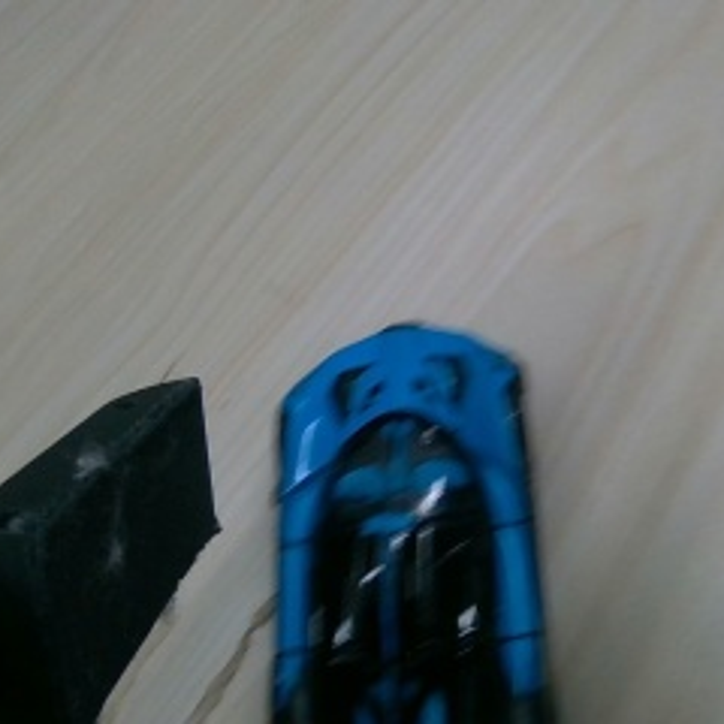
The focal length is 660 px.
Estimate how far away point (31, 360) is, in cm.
23.9
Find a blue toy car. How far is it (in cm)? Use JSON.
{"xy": [408, 595], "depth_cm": 14.6}
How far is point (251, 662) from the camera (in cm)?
17.8
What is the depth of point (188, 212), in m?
0.254
